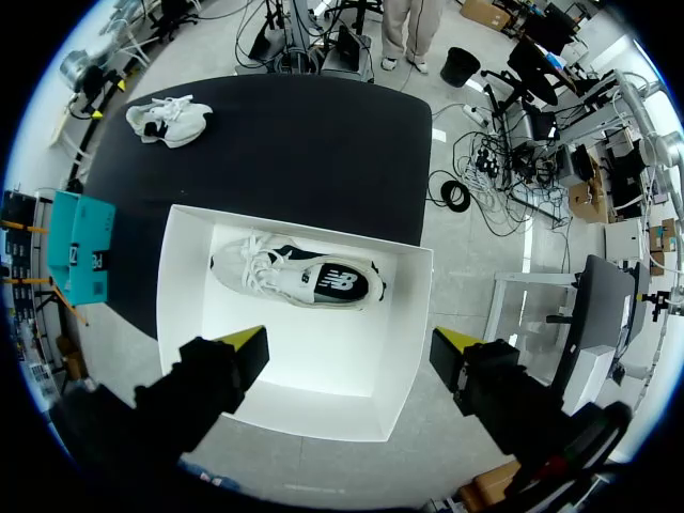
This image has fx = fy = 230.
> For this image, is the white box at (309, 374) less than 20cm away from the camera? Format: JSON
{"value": false}
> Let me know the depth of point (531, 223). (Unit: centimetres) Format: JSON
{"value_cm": 125.6}
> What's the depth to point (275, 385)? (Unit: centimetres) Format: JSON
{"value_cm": 37.1}
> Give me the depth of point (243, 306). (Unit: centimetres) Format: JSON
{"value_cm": 38.2}
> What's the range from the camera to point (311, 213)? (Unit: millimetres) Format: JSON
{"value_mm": 405}
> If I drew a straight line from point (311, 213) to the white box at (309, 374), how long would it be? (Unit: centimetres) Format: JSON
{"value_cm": 30.7}
